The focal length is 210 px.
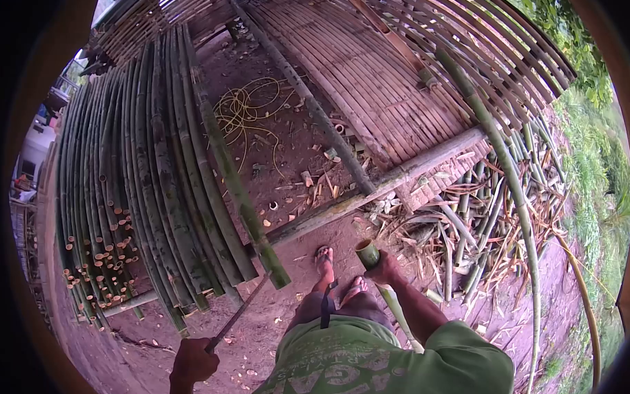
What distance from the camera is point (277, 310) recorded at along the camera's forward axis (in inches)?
46.95

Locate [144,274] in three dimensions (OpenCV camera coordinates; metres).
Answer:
(-1.393, 0.618, 1.229)

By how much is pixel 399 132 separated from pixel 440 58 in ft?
1.204

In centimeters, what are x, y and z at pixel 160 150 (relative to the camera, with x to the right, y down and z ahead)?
(-67.2, -19.8, 72.7)

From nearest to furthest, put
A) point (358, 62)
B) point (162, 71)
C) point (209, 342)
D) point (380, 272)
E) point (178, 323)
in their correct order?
point (209, 342) → point (380, 272) → point (178, 323) → point (358, 62) → point (162, 71)

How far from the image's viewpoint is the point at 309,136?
1.371 metres

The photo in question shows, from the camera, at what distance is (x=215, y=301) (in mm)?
1190

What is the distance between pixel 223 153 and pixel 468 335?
85.7 centimetres

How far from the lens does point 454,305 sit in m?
1.077

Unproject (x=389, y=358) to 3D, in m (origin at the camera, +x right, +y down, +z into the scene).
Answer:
(0.099, 0.223, 0.219)

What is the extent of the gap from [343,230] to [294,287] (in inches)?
18.45

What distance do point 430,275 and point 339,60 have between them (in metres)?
1.342

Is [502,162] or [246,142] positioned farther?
[246,142]

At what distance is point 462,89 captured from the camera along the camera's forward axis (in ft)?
1.901

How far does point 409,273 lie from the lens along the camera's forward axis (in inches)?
46.45

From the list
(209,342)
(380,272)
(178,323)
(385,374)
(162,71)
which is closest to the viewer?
(385,374)

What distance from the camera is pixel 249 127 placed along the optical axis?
4.749 ft

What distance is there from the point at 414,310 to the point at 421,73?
0.880 meters

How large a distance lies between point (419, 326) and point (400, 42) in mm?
1071

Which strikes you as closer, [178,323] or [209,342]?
[209,342]

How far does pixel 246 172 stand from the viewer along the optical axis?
53.74 inches

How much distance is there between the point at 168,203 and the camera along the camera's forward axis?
2.238 ft

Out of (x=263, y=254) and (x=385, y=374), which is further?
(x=263, y=254)
